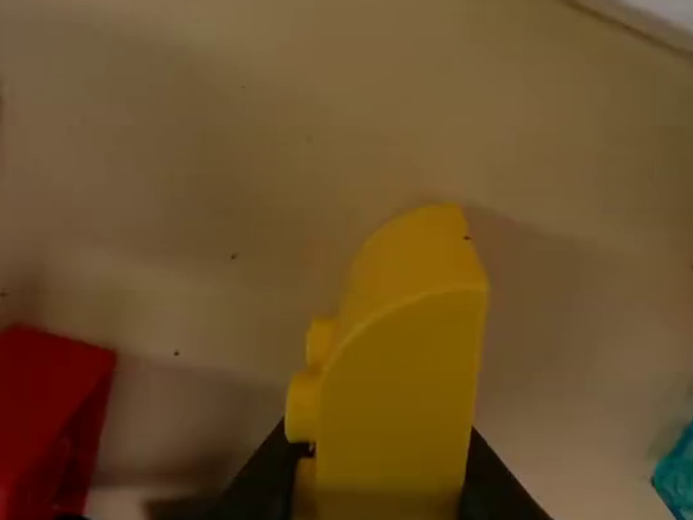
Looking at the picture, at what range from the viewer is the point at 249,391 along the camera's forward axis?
3.84 inches

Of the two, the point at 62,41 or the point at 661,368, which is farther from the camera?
the point at 661,368

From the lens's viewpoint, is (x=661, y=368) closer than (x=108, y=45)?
No

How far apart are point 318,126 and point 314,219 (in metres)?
0.015

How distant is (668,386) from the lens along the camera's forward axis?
98 mm

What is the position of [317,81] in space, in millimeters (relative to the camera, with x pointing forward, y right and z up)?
(77, -4, 27)

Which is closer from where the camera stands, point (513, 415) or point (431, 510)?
point (431, 510)

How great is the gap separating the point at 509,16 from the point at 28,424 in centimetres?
9.3

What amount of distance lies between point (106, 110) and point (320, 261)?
4.1 centimetres

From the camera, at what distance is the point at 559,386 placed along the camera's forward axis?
0.322 ft

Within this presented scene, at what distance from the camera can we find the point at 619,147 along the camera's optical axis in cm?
8.0

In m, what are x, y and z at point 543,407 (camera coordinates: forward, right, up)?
(0.100, 0.040, -0.030)

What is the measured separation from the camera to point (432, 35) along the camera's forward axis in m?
0.074

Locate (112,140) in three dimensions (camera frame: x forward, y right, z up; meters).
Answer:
(0.080, -0.037, 0.019)

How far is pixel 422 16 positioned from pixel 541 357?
65 millimetres

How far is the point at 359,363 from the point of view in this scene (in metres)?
0.061

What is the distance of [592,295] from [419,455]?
4.8 cm

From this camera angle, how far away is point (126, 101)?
0.078 meters

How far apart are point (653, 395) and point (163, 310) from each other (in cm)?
9.8

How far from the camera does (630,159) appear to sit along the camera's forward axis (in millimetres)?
81

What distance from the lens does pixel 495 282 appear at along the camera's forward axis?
9.0 centimetres
